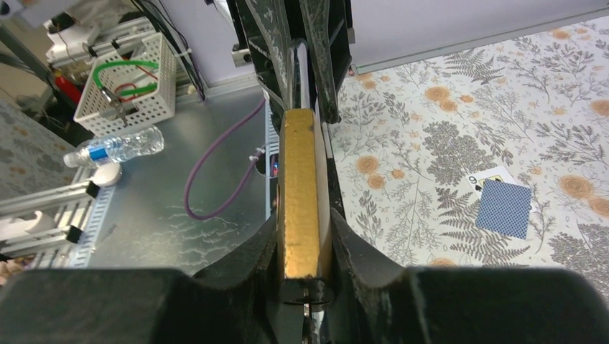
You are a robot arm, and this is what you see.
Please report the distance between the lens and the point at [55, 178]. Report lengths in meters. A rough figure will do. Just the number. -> 1.90
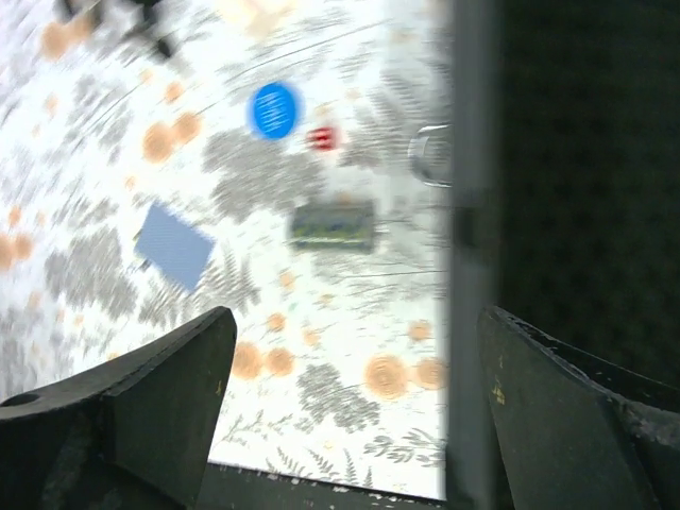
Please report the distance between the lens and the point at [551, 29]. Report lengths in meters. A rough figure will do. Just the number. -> 0.21
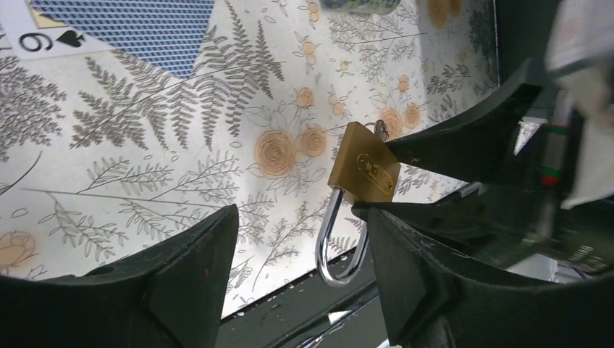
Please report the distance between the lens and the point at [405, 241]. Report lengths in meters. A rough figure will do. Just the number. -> 0.10
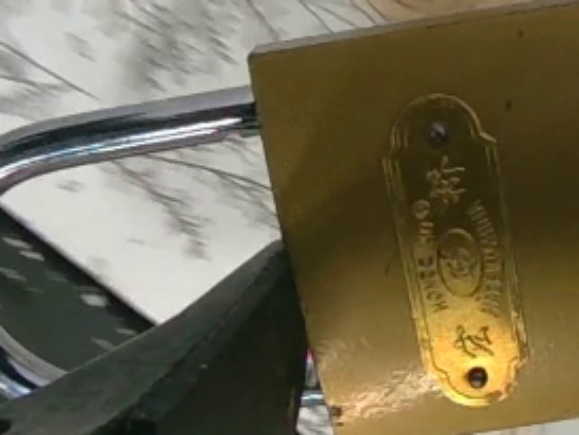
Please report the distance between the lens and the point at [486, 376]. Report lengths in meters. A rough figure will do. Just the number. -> 0.14
